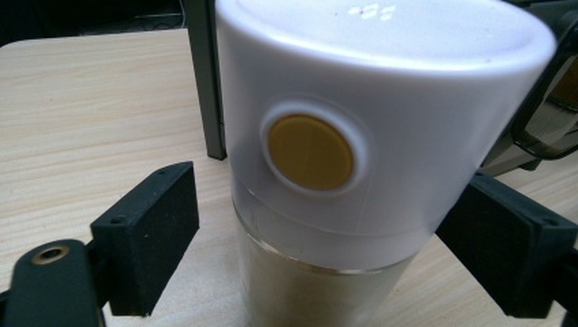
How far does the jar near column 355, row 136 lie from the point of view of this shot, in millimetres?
41mm

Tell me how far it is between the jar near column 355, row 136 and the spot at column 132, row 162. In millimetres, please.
187mm

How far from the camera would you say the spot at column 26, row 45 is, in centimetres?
31.2cm

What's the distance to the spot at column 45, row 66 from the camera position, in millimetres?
282mm

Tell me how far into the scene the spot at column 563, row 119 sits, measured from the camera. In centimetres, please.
13.9cm

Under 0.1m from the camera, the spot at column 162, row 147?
No

